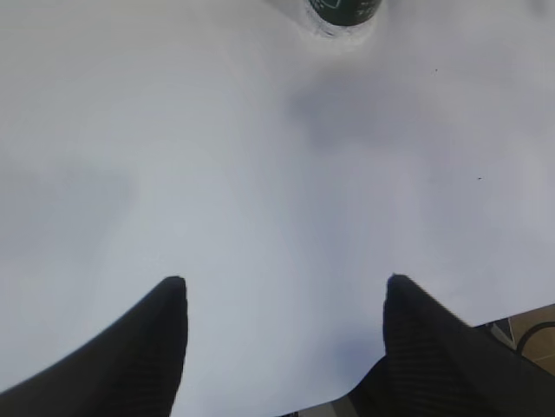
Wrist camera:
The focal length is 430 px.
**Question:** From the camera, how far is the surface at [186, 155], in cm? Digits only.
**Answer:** 34.7

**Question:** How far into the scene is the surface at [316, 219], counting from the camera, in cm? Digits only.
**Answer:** 35.1

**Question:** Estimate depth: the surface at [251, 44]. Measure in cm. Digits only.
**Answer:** 35.9

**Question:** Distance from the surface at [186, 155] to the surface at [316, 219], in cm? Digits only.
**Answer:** 11.8

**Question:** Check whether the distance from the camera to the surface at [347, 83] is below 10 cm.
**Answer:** No.

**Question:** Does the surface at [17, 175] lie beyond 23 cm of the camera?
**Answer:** Yes.

